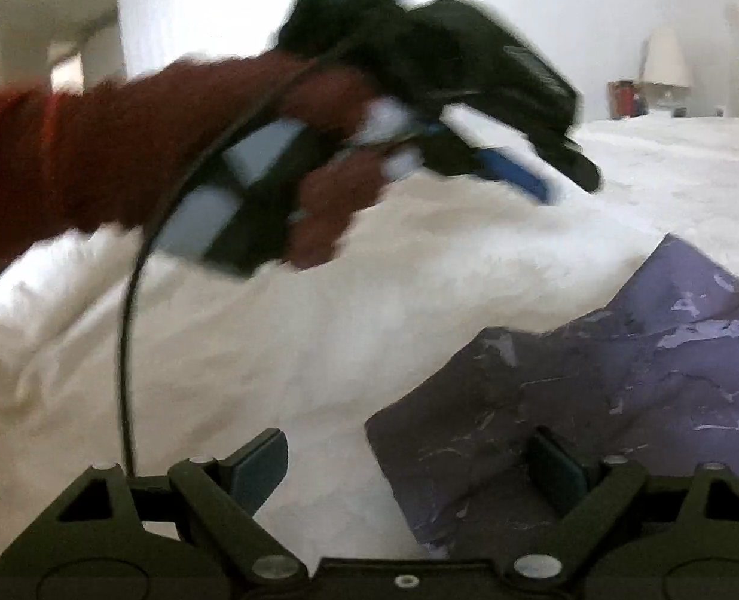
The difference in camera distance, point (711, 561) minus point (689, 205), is -357 millimetres.
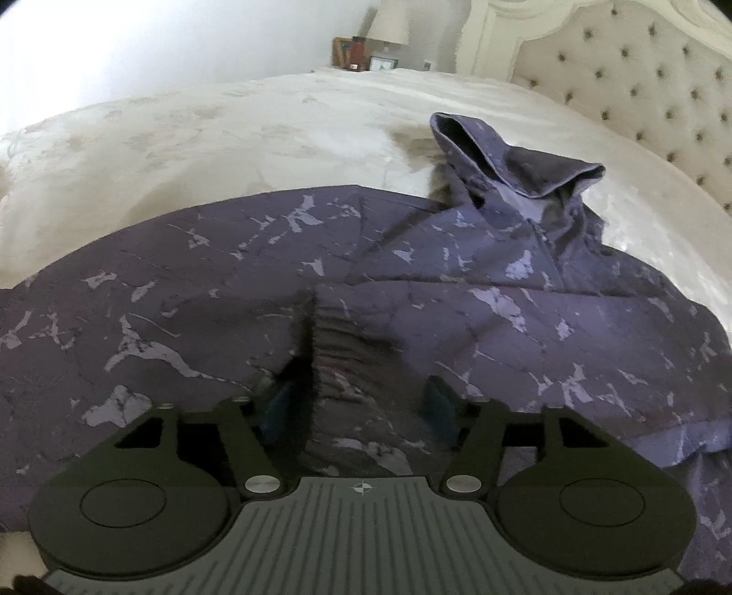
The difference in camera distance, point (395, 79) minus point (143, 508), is 721 millimetres.
